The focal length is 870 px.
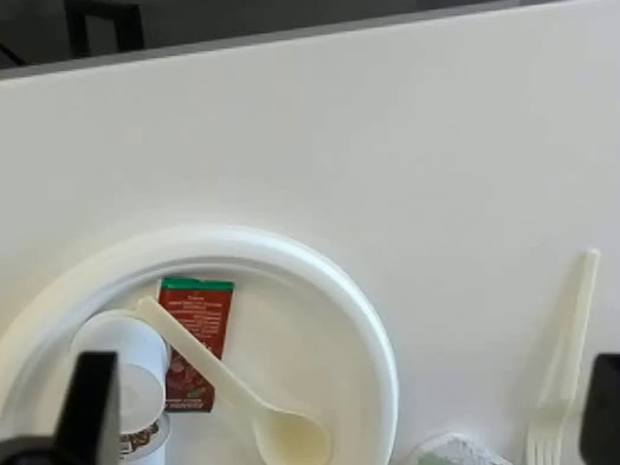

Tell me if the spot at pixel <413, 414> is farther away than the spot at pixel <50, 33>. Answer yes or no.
No
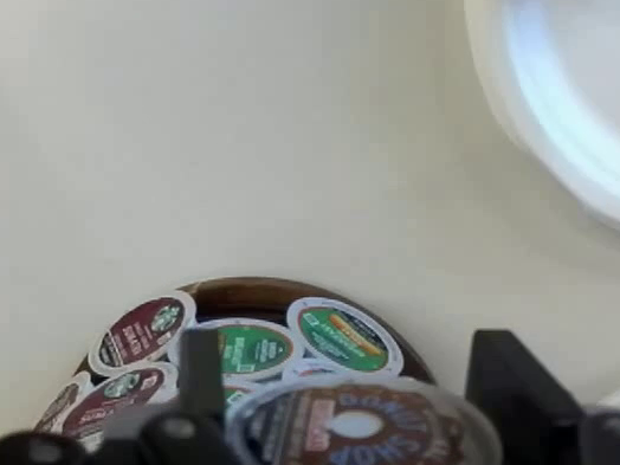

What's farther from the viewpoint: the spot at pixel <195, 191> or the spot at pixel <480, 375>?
The spot at pixel <195, 191> lies farther out.
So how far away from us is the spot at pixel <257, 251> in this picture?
Roughly 40 cm.
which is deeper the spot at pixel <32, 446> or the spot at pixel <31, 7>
The spot at pixel <31, 7> is deeper.
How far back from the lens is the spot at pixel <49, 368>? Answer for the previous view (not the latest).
I'd estimate 41 cm.
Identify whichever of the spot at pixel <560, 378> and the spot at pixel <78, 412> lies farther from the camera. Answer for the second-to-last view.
The spot at pixel <560, 378> is more distant.
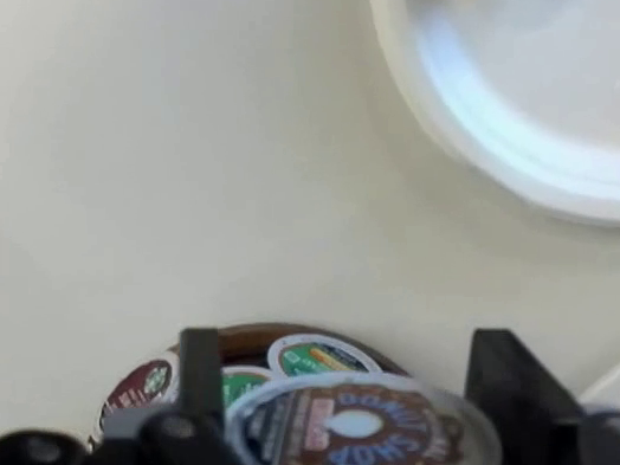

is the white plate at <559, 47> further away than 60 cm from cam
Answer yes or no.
No
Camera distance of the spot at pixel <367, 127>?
Roughly 40 cm from the viewpoint.
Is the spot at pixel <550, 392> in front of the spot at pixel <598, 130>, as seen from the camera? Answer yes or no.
Yes
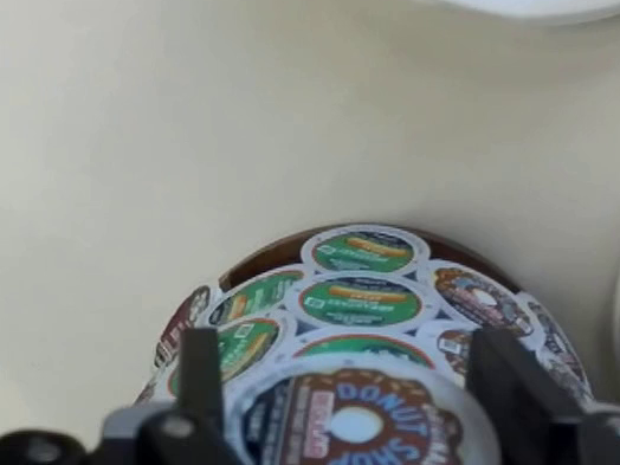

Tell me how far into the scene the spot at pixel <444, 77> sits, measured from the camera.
39 cm from the camera.
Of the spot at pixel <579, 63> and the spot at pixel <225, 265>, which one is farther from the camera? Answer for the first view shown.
The more distant is the spot at pixel <579, 63>.
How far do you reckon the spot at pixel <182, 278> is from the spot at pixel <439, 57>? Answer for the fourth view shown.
Straight line: 15 cm.
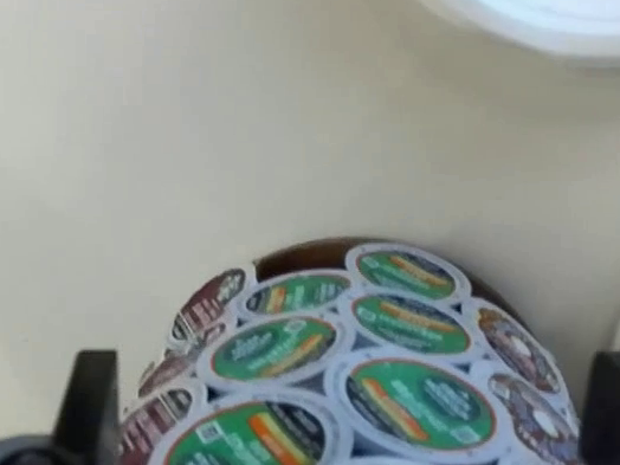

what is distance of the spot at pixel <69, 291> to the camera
Close to 43 cm.
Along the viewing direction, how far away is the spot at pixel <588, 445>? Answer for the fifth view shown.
Depth: 17 cm.
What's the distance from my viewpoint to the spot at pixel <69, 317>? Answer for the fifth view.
It's 43 cm away.
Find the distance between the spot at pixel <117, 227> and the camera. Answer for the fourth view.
That's 41 cm.
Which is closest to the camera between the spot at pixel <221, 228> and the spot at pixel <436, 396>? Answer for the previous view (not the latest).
Going with the spot at pixel <436, 396>.
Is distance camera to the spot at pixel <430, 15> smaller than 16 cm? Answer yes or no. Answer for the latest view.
No
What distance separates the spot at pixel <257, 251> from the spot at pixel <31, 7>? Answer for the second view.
Roughly 15 cm in a straight line.
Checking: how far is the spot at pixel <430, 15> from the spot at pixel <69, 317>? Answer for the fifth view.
Straight line: 22 cm.
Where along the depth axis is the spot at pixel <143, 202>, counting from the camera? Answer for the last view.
Close to 41 cm.
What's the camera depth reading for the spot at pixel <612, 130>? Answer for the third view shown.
The spot at pixel <612, 130> sits about 40 cm away.
